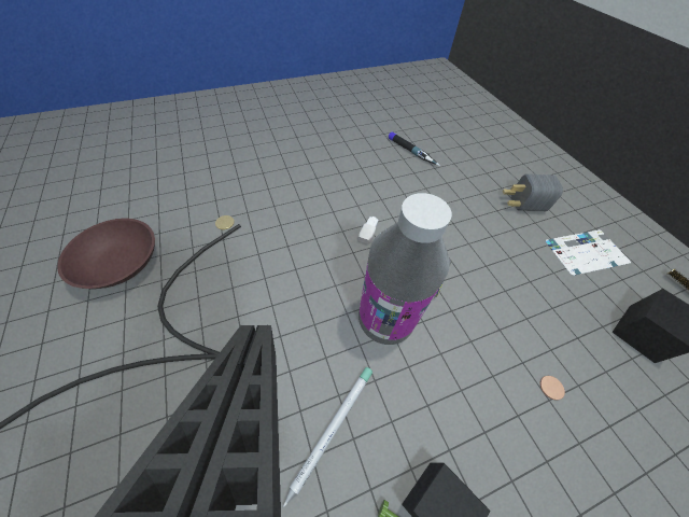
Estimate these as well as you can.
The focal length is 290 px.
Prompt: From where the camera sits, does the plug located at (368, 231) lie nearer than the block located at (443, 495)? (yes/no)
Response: no

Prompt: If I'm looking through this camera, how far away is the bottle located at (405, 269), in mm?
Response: 194 mm.

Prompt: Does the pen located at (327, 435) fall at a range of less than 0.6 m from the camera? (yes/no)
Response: yes

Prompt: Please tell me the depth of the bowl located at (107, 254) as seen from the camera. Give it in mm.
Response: It's about 335 mm away.

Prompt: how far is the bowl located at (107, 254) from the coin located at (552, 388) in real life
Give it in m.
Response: approx 0.484 m

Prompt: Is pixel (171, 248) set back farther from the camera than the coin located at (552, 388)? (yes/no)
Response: yes

